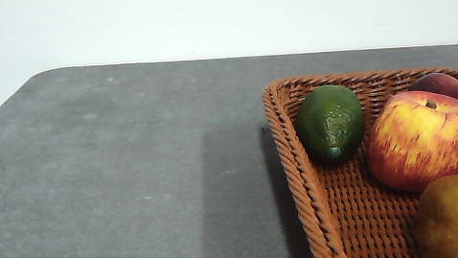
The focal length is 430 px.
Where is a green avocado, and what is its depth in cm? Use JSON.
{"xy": [330, 121], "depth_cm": 35.1}
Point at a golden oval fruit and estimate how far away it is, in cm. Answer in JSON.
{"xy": [448, 229], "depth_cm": 23.8}
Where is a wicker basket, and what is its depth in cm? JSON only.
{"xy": [330, 250], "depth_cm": 21.8}
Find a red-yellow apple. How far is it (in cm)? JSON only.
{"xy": [422, 138], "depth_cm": 29.9}
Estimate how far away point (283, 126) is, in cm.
34.2
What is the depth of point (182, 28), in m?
0.68
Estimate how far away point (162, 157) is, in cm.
43.6
